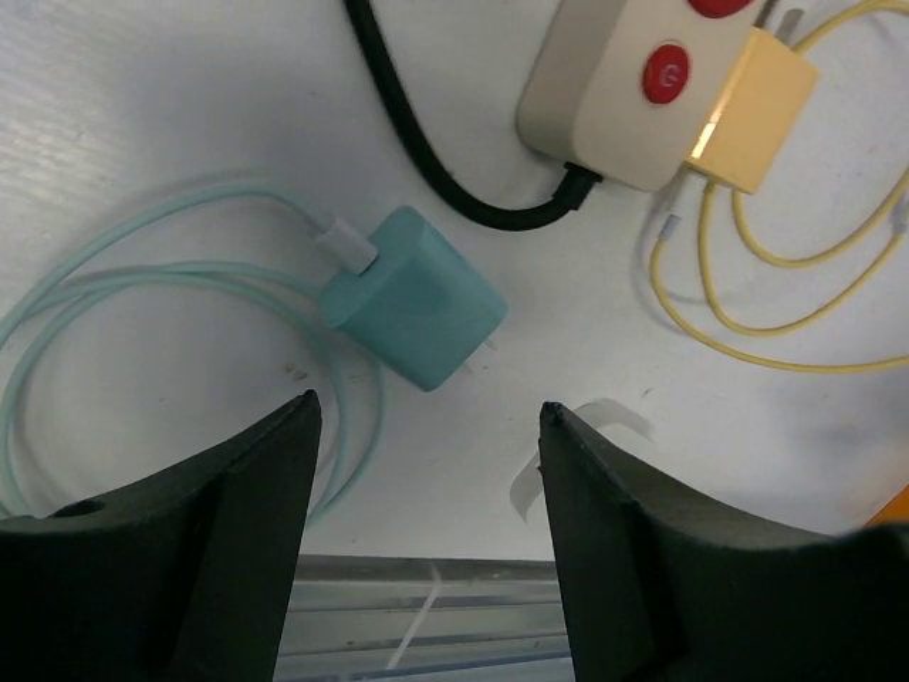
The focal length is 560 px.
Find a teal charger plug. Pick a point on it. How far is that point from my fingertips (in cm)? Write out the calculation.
Where the fingertips would meet: pixel (430, 410), depth ≈ 14.9 cm
Teal charger plug: pixel (421, 309), depth ≈ 16.4 cm
Ahead = object depth − fingertip depth = 16.4 − 14.9 = 1.5 cm
Right of the fingertips ≈ -0.3 cm
Down from the fingertips ≈ -2.8 cm
Total distance = √(ahead² + right² + down²) = √(1.5² + (-0.3)² + (-2.8)²) = 3.2 cm
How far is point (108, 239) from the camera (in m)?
0.149
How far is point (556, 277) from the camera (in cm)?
21.1
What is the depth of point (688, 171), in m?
0.210
